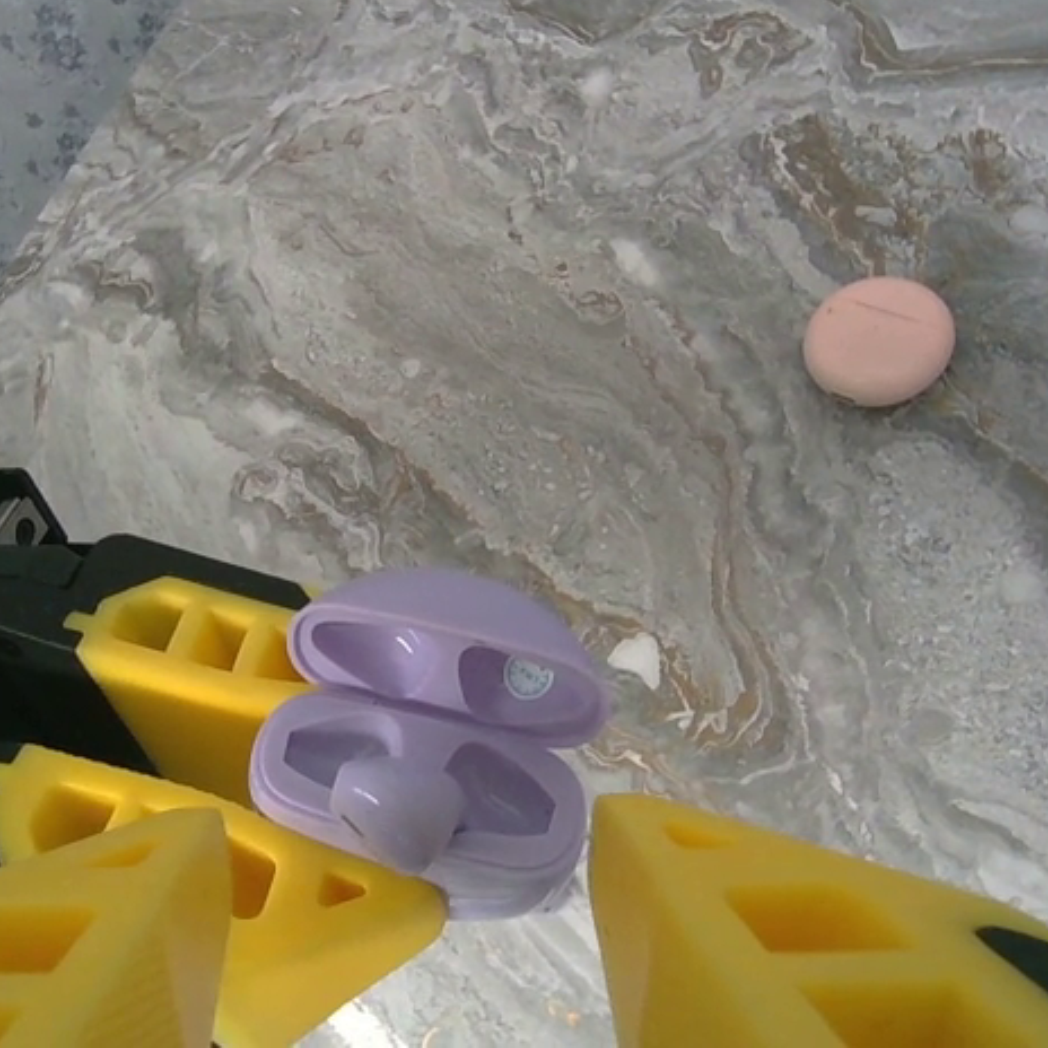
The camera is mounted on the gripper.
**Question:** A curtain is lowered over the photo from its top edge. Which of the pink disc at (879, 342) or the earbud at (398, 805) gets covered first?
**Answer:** the pink disc

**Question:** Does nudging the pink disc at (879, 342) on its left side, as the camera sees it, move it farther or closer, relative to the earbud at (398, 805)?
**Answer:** farther

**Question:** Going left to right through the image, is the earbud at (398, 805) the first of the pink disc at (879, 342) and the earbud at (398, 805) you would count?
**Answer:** yes

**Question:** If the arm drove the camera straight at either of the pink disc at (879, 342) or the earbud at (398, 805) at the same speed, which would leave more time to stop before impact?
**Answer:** the pink disc

